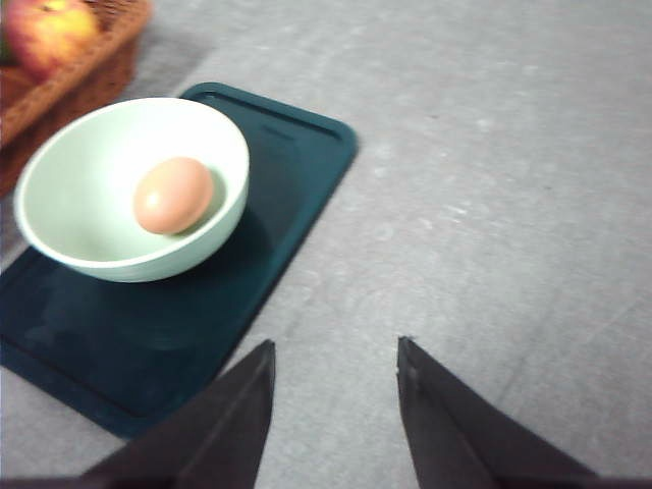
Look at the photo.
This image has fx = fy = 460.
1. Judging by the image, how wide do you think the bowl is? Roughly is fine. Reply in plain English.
The width across the bowl works out to 13 cm.
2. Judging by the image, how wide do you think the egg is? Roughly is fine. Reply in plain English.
The width across the egg works out to 5 cm.
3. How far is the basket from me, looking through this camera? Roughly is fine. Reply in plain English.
By my estimate, the basket is 36 cm from the camera.
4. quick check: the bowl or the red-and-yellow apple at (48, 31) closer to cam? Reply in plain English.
Looking at the bowl and the red-and-yellow apple at (48, 31), the camera sits closer to the bowl.
